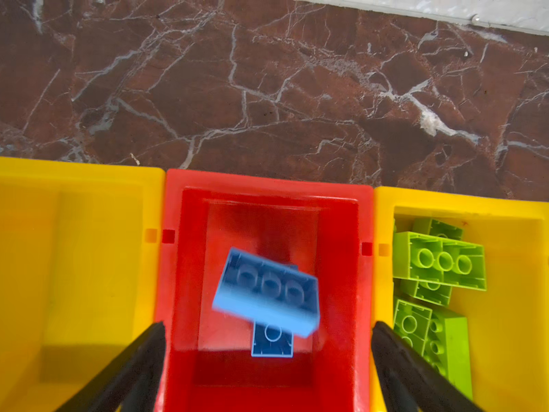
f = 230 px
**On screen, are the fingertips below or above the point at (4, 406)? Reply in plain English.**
The fingertips appear above the point at (4, 406) in the image.

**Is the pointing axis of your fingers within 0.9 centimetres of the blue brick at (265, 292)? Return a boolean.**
false

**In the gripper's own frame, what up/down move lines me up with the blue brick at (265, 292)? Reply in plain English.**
The up/down move of the end effector in its own frame that lines it up with the blue brick at (265, 292) is 2.1 centimetres down.

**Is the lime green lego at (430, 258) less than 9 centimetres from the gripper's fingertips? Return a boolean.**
false

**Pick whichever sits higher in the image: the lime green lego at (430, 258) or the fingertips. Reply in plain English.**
The lime green lego at (430, 258) is higher in the image.

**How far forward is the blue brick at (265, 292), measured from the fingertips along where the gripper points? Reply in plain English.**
About 4.4 centimetres.

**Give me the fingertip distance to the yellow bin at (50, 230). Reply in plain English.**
It's 19.7 centimetres.

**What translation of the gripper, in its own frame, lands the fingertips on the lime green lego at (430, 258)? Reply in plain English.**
Move the gripper 12.2 centimetres to the right, 2.2 centimetres down and 7.3 centimetres forward.

